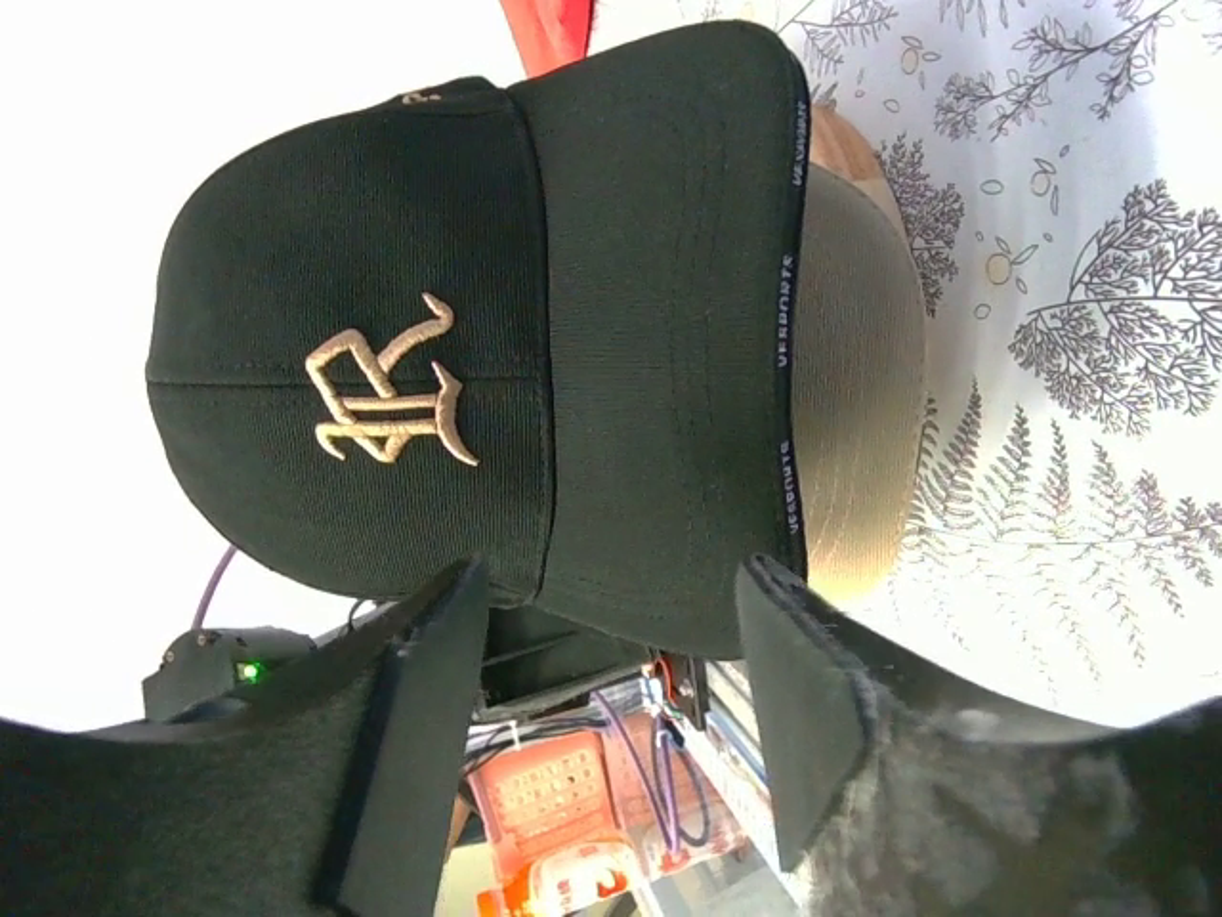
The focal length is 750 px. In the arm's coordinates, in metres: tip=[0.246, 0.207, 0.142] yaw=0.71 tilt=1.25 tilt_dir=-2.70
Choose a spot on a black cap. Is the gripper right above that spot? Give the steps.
Black cap: pixel (382, 363)
Spot straight below the gripper: (1132, 438)
Gap right in the image ~ -0.084 m
Gap up in the image ~ 0.009 m
Image right, in the arm's axes = (cos(yaw), sin(yaw)) = (cos(0.71), sin(0.71)) = (0.758, 0.652)
Image up, in the arm's axes = (-sin(yaw), cos(yaw)) = (-0.652, 0.758)
Move = gap right * image right + gap up * image up = -0.084 * (0.758, 0.652) + 0.009 * (-0.652, 0.758) = (-0.070, -0.048) m
Target = tip + move = (0.246, 0.207) + (-0.070, -0.048) = (0.176, 0.159) m
Length of the move = sqrt((-0.070)**2 + (-0.048)**2) = 0.085 m
Lined up (within 0.02 m)? 0.085 >= 0.02, so no
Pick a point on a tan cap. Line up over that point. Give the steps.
Tan cap: pixel (863, 383)
Spot straight below the gripper: (1132, 438)
Gap right in the image ~ -0.054 m
Gap up in the image ~ -0.006 m (measured in the arm's xy plane; from this camera angle, the point appears above the landing spot)
Image right, in the arm's axes = (cos(yaw), sin(yaw)) = (cos(0.71), sin(0.71)) = (0.758, 0.652)
Image up, in the arm's axes = (-sin(yaw), cos(yaw)) = (-0.652, 0.758)
Move = gap right * image right + gap up * image up = -0.054 * (0.758, 0.652) + (-0.006) * (-0.652, 0.758) = (-0.037, -0.040) m
Target = tip + move = (0.246, 0.207) + (-0.037, -0.040) = (0.209, 0.167) m
Length of the move = sqrt((-0.037)**2 + (-0.040)**2) = 0.054 m
Lined up already (within 0.02 m)? 0.054 >= 0.02, so no
